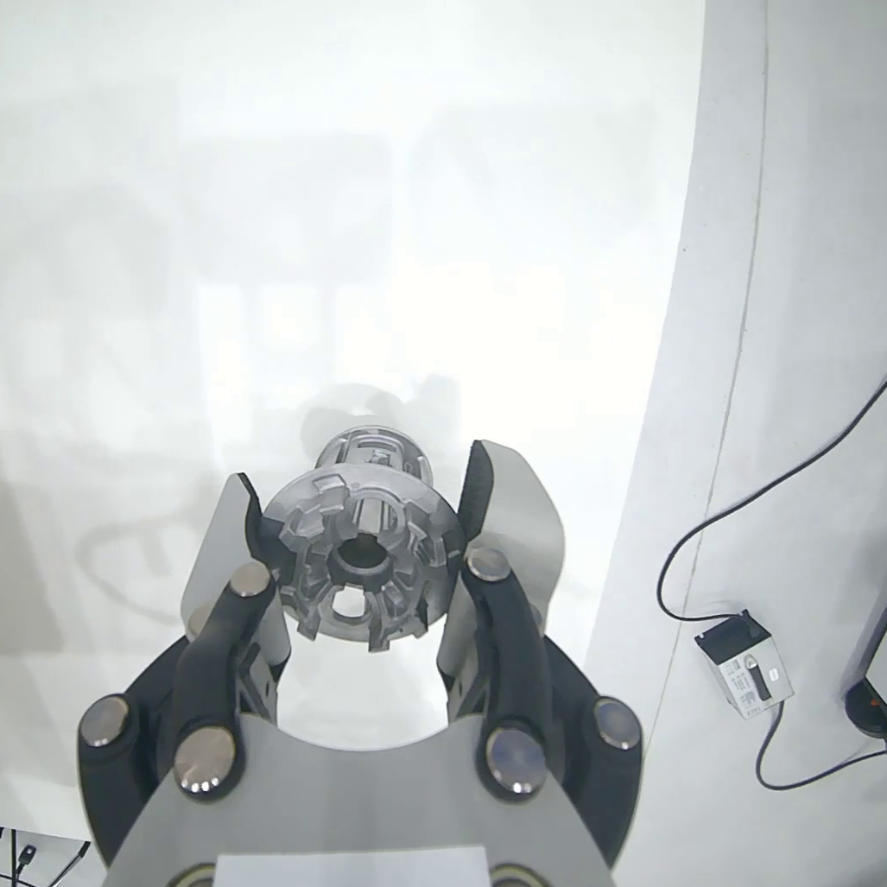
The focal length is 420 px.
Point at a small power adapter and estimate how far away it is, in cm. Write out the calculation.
Position in the image: (743, 656)
Edges: (717, 680), (776, 648)
Span in the image = √((776 − 717)² + (680 − 648)²) = 67 px
True span ≈ 13.6 cm
Depth = focal length × true span ÷ span in the image = 420 × 13.6 ÷ 67 = 85.3 cm
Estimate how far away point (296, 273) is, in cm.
14.4
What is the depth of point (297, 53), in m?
0.121
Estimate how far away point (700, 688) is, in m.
0.906
